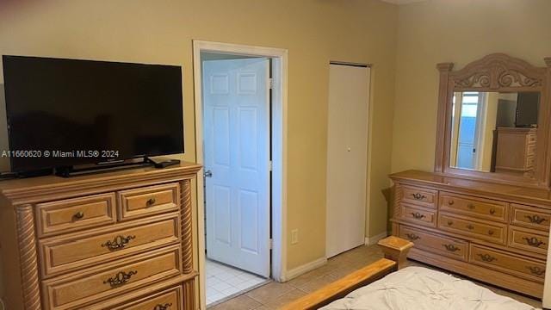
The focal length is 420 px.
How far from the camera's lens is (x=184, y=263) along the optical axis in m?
2.47

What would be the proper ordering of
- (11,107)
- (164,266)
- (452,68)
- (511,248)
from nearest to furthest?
1. (11,107)
2. (164,266)
3. (511,248)
4. (452,68)

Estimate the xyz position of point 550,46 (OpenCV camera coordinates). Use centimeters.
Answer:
(226, -89, 349)

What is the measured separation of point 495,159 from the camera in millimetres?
3801

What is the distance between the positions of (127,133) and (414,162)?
124 inches

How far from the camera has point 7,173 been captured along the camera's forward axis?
80.4 inches

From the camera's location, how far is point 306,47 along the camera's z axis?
3596mm

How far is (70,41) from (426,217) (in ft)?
10.5

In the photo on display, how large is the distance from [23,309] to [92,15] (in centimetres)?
156

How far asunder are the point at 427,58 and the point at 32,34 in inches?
138

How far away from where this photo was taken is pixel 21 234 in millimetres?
1841

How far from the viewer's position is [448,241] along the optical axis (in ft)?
12.4

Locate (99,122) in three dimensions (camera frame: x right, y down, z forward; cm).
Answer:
(-92, -17, 221)

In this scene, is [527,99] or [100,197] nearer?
[100,197]

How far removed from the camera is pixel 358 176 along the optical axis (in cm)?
439

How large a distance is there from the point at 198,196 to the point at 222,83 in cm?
118

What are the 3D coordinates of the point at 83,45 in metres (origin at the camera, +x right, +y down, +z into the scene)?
(-1.07, -0.61, 2.38)

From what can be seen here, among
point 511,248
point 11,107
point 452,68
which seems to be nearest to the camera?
point 11,107

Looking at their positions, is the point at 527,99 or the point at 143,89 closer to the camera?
the point at 143,89

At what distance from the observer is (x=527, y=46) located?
3.61 meters

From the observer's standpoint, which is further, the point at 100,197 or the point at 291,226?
the point at 291,226

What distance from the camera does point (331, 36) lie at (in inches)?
150

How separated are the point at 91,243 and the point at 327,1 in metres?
2.76
